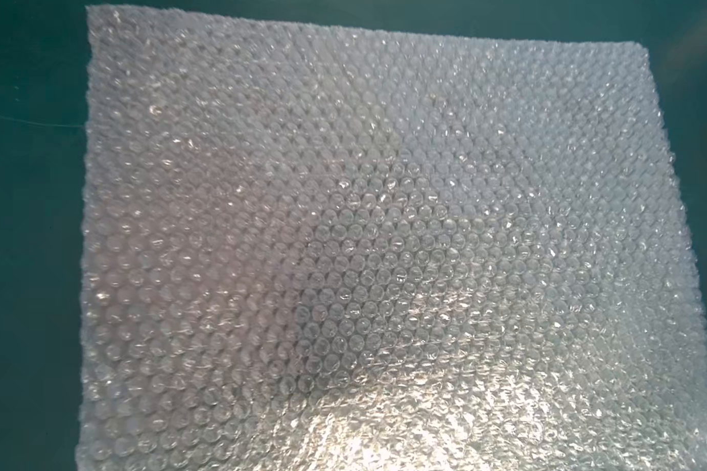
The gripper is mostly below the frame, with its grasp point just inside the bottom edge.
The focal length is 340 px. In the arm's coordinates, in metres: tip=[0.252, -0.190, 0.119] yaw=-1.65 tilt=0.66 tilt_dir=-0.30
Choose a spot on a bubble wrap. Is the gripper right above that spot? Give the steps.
Bubble wrap: at (376, 246)
Where the gripper would land: (353, 399)
Gap right in the picture ≈ 0.012 m
Gap up in the picture ≈ 0.084 m
Picture right, in the arm's axes = (cos(yaw), sin(yaw)) = (cos(-1.65), sin(-1.65)) = (-0.079, -0.997)
Picture up, in the arm's axes = (-sin(yaw), cos(yaw)) = (0.997, -0.079)
Move = gap right × picture right + gap up × picture up = 0.012 × (-0.079, -0.997) + 0.084 × (0.997, -0.079) = (0.083, -0.019) m
New position = tip + move = (0.252, -0.190) + (0.083, -0.019) = (0.335, -0.209) m
Length of the move = √(0.083² + (-0.019)²) = 0.085 m
Lined up (within 0.02 m)? 0.085 ≥ 0.02, so no
